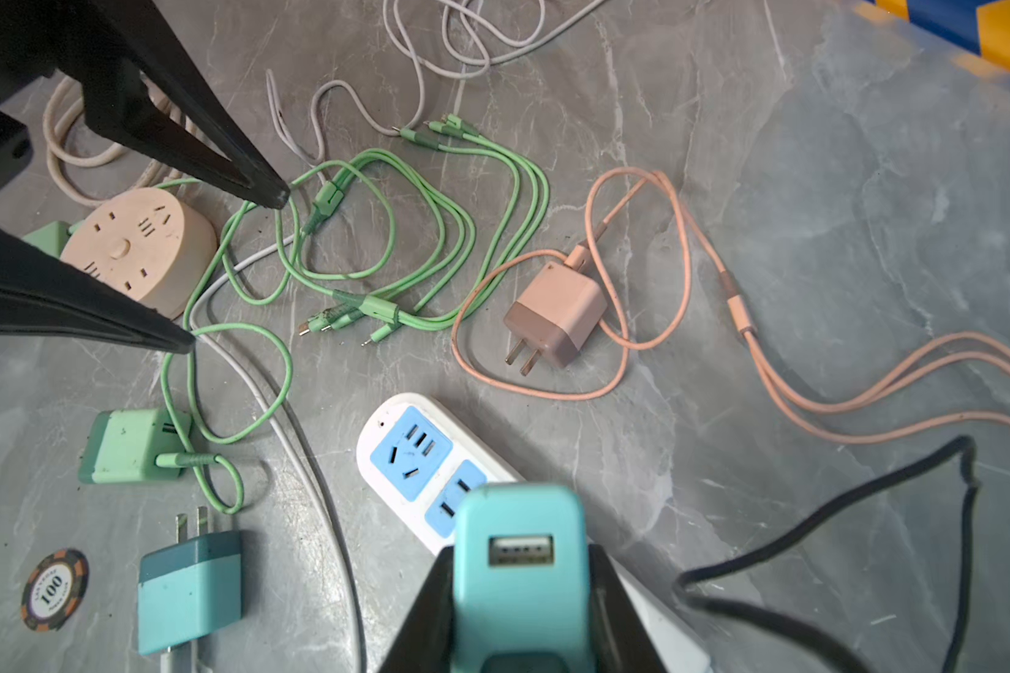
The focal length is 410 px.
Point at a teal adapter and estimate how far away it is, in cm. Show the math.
Position in the image: (519, 555)
Endpoints: (452, 596), (588, 596)
Apparent size = 588 − 452 = 136 px
Actual size ≈ 2.5 cm
Depth = focal length × actual size / apparent size = 410 × 2.5 / 136 = 7.5 cm
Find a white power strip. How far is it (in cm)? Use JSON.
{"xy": [433, 456], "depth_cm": 21.4}
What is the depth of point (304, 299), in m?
0.292
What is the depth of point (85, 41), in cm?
13.3
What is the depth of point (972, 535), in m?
0.194
